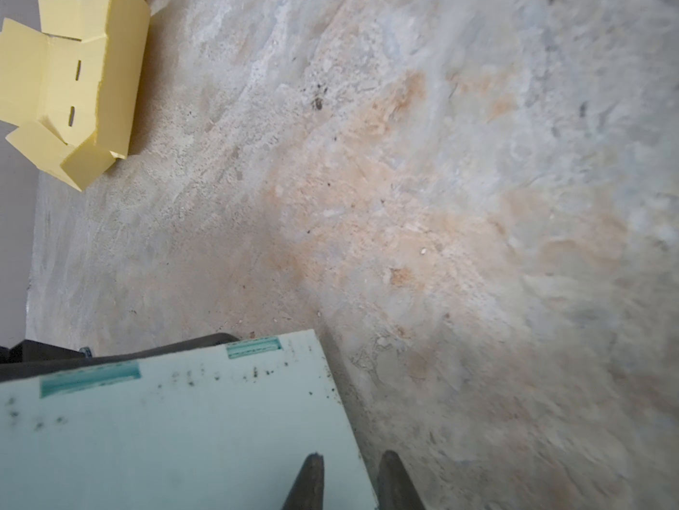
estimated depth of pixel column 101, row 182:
31.8 cm.
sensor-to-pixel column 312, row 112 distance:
15.5 cm.
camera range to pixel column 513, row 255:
9.7 cm.
